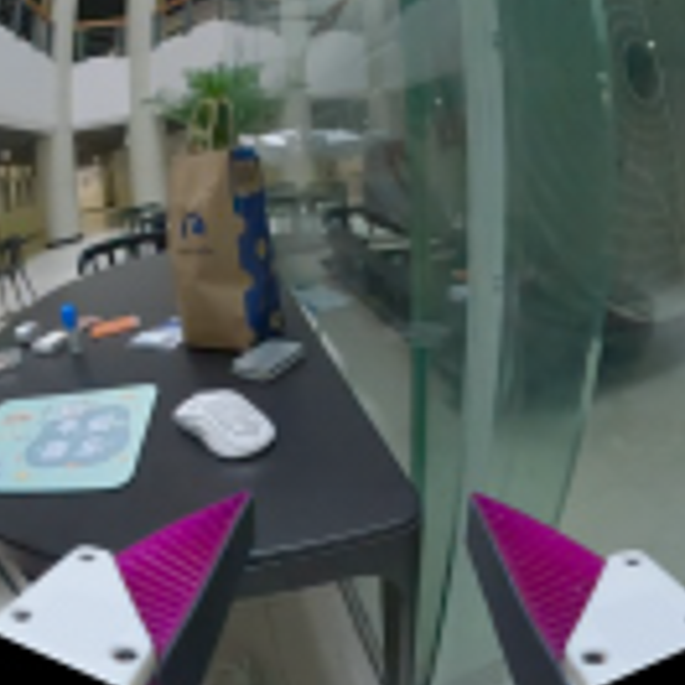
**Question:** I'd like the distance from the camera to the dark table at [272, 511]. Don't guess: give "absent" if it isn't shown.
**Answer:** approximately 34.4 centimeters

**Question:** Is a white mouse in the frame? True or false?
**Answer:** true

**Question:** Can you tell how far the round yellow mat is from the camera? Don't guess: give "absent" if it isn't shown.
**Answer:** absent

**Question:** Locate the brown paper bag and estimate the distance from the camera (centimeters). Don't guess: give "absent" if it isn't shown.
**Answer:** [210, 272], 62.0 centimeters

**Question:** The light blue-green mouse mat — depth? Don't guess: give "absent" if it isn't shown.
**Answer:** approximately 43.8 centimeters

